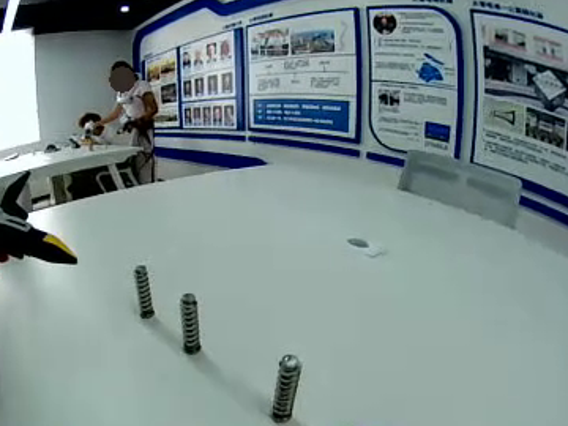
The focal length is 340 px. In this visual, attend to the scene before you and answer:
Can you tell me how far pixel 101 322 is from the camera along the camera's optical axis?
30.0cm

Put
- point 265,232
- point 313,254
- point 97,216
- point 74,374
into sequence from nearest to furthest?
point 74,374
point 313,254
point 265,232
point 97,216

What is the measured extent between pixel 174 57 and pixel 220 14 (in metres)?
0.966

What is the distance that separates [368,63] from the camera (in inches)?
85.37

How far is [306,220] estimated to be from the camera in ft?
2.247

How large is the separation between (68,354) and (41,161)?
96.13 inches

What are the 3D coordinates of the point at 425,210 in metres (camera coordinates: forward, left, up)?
(0.886, -0.400, 0.023)

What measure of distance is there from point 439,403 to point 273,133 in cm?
282.8

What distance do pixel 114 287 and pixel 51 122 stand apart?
4.546 m

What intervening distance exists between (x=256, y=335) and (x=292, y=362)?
11.9 centimetres

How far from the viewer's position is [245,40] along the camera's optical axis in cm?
287.1

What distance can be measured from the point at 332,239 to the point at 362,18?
2.167 metres

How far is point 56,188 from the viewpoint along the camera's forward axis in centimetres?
315.5

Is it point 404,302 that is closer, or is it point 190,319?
point 190,319

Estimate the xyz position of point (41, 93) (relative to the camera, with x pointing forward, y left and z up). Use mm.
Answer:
(3433, 3062, 1819)

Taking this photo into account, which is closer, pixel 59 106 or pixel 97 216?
pixel 97 216

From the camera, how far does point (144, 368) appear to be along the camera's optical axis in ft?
0.808

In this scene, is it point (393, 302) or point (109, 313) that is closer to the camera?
point (109, 313)

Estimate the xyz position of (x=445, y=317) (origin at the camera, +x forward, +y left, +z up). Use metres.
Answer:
(0.368, -0.208, -0.117)

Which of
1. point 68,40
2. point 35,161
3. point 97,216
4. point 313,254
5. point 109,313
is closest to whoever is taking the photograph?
point 109,313

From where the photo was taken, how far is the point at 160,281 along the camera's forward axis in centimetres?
39.9

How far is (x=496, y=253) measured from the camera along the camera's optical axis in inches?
24.62

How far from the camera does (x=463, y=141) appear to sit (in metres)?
1.869
